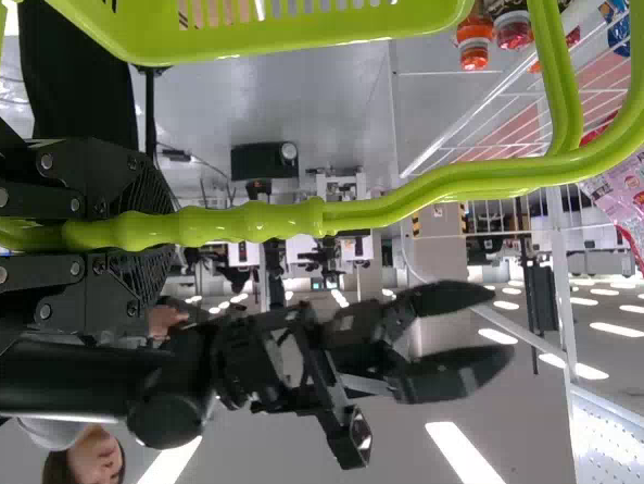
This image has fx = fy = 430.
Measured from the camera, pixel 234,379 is 14 inches away.
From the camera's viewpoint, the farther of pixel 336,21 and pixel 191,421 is pixel 191,421.
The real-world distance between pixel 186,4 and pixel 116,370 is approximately 13 inches.
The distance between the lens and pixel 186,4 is 12 inches.
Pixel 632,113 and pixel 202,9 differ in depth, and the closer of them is pixel 632,113.
